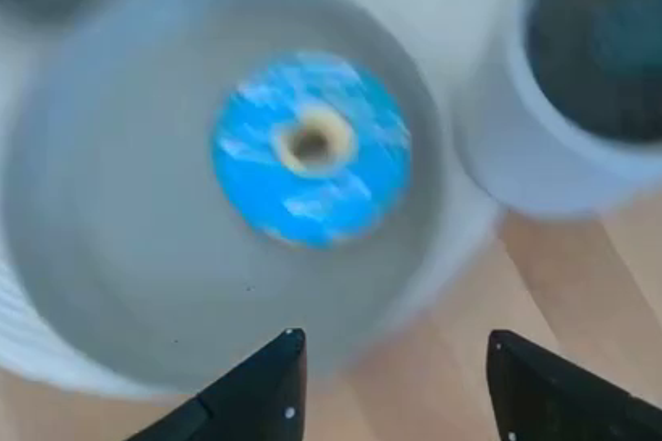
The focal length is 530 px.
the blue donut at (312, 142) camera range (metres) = 0.218
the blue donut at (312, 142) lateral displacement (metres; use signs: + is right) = -0.031
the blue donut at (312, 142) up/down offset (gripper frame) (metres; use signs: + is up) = +0.029
